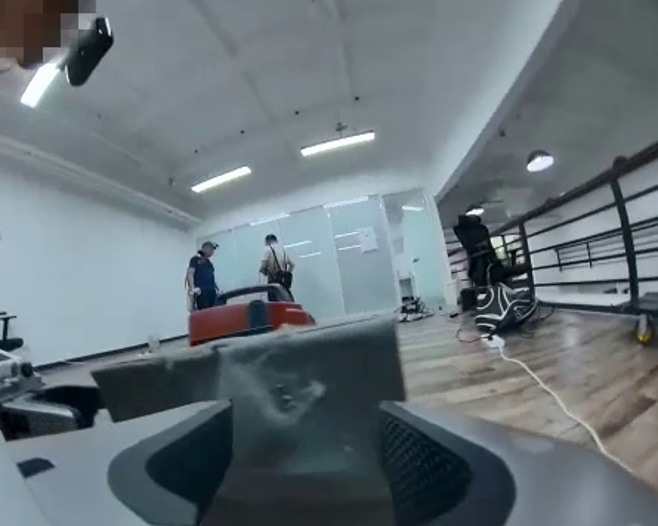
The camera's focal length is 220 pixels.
Question: Of the spot at pixel x=348, y=183 and the spot at pixel x=170, y=343, which has the smaller depth?
Answer: spot at pixel x=170, y=343

Question: Is the spot at pixel x=343, y=160 further back in the scene than the spot at pixel x=488, y=178?
Answer: no

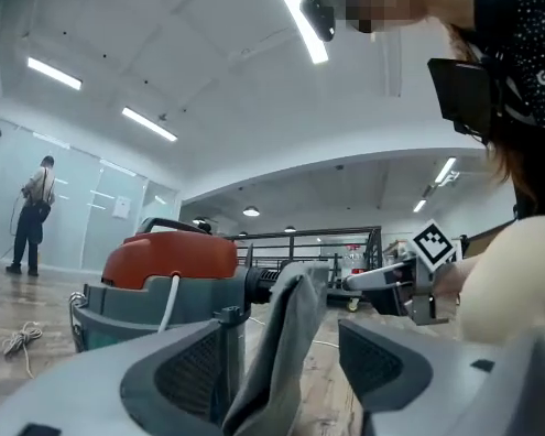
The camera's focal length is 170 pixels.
Question: Of the spot at pixel x=312, y=94 and the spot at pixel x=259, y=134, which has the smaller depth?
Answer: spot at pixel x=312, y=94

Question: Is the spot at pixel x=182, y=195 further back in the scene than the spot at pixel x=377, y=207?
Answer: no

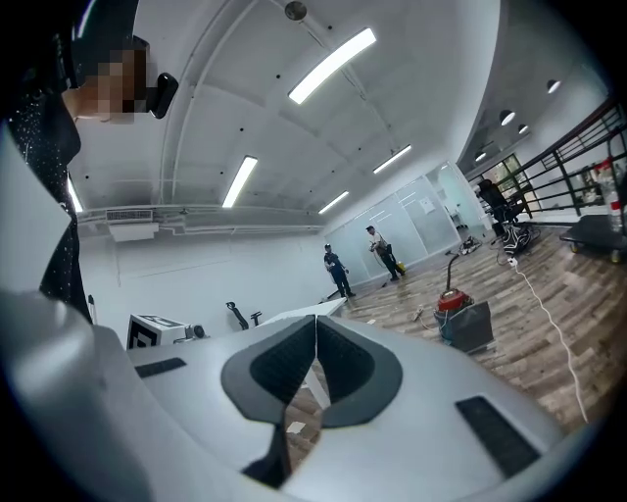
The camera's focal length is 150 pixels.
Question: Of the spot at pixel x=261, y=301 and the spot at pixel x=313, y=187, which has the smaller depth?
Answer: spot at pixel x=261, y=301

Question: Is the spot at pixel x=371, y=219 further back in the scene than the spot at pixel x=235, y=349?
Answer: yes

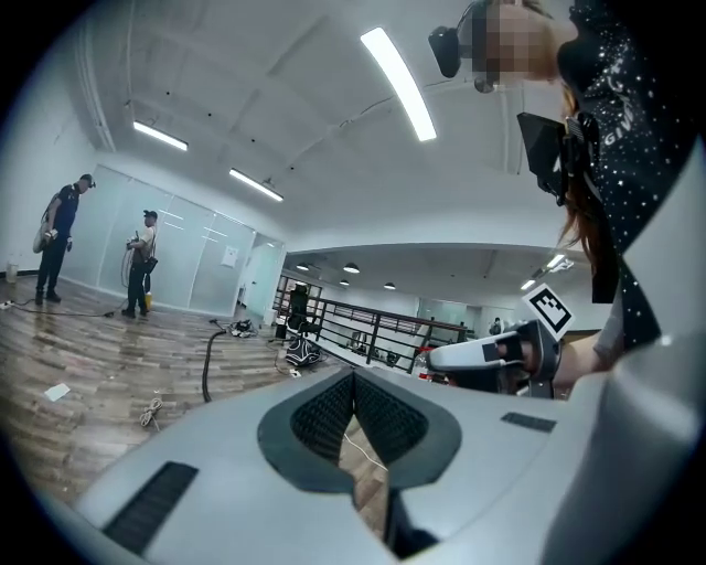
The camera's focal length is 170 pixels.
Question: Of the spot at pixel x=254, y=287 and the spot at pixel x=263, y=194, which has the smaller depth?
Answer: spot at pixel x=263, y=194

Question: Is the spot at pixel x=333, y=266 further back in the scene than the spot at pixel x=261, y=155?
Answer: yes

